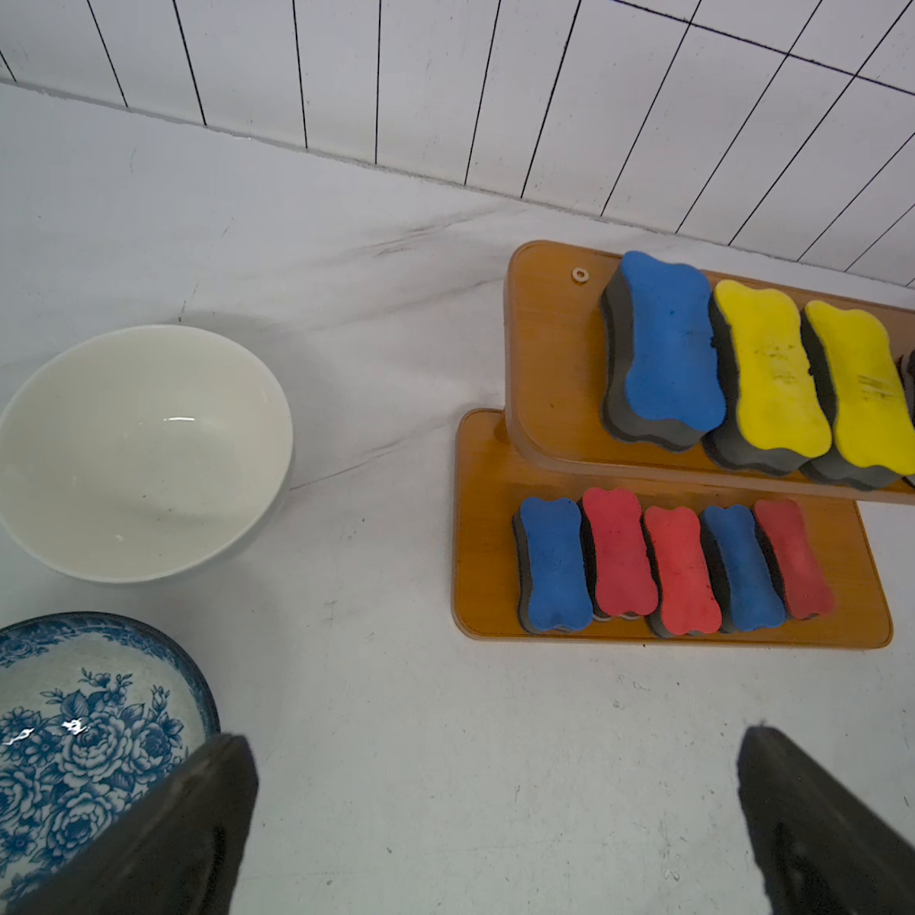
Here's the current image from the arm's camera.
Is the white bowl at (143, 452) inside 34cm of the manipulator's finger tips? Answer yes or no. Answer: Yes
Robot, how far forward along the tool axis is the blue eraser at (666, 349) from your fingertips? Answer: Still 11.4cm.
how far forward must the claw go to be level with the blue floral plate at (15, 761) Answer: Around 7.4cm forward.
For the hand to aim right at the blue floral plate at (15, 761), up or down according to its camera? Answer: Down in the wrist-cam view.
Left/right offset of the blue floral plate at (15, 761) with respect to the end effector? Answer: I'd say 19.2cm to the left.
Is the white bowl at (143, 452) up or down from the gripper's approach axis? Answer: Move down.
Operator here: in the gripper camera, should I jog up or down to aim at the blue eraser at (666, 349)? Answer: Up, in the camera frame.
